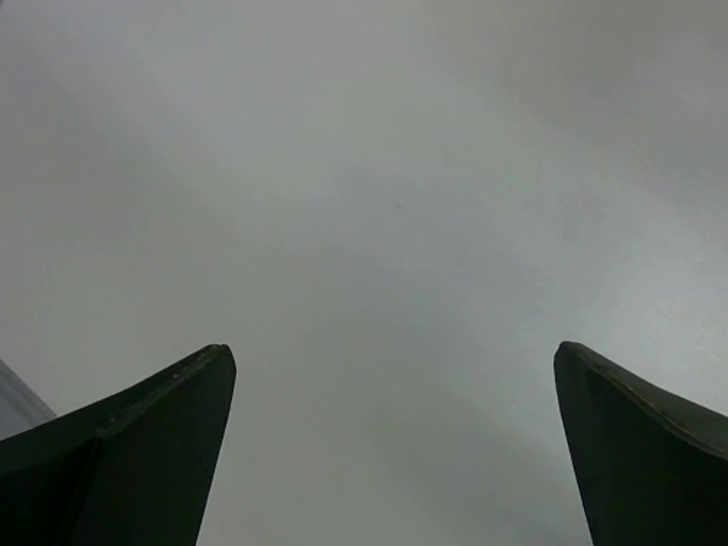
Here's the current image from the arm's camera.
Q: Along the viewing direction, how far away is point (515, 61)?
A: Approximately 37.9 cm.
Q: Pick the farther one: point (574, 533) or point (254, 438).
A: Point (254, 438).
Q: Please verify whether the lens is less than 20 cm from point (258, 208). (yes/no)
A: No.
Q: Give me the range from the camera to point (721, 473).
A: Approximately 7.0 cm.
Q: distance from point (721, 473) to point (302, 12)?
A: Approximately 44.0 cm.
Q: What is the depth value of point (302, 12)?
A: Approximately 43.6 cm.
Q: Tell me the distance from the camera to point (30, 118).
A: Approximately 54.6 cm.
Q: how far apart point (574, 533) and point (515, 61)
A: Approximately 32.6 cm.
